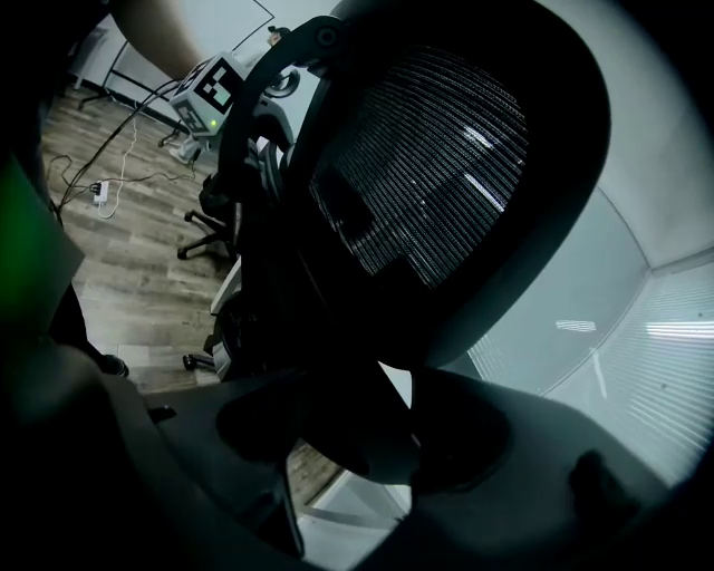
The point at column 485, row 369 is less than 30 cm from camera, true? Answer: no
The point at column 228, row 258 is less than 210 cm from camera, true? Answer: yes
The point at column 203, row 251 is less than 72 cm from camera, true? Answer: no
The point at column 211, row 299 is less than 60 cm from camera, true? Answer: no
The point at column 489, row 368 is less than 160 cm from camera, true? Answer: yes
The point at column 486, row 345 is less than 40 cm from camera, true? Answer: no
